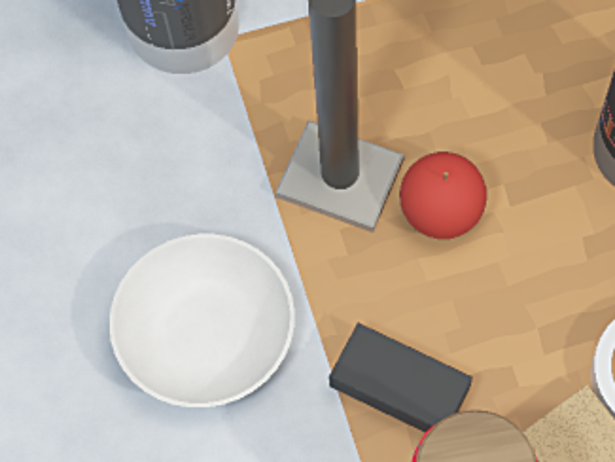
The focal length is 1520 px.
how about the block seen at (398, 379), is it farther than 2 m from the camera nope
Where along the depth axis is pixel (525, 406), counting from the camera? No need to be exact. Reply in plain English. About 1.11 m.
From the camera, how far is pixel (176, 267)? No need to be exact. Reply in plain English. Around 1.14 m.
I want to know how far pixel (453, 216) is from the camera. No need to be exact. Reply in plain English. 1.11 m, roughly.
